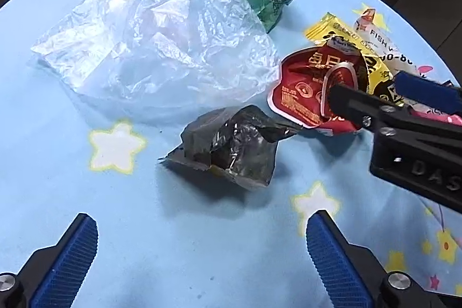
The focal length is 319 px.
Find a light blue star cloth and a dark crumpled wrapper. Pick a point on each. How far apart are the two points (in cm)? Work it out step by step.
Light blue star cloth: pixel (192, 307), depth ≈ 15.7 cm
Dark crumpled wrapper: pixel (231, 146), depth ≈ 16.2 cm
Offset in the image plane ≈ 9.1 cm
Depth offset = 16.2 - 15.7 = 0.5 cm
Total distance = sqrt(offset in the image plane^2 + depth offset^2) = sqrt(9.1^2 + 0.5^2) = 9.1 cm
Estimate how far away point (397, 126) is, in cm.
11.8
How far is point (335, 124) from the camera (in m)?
0.207
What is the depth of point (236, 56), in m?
0.212
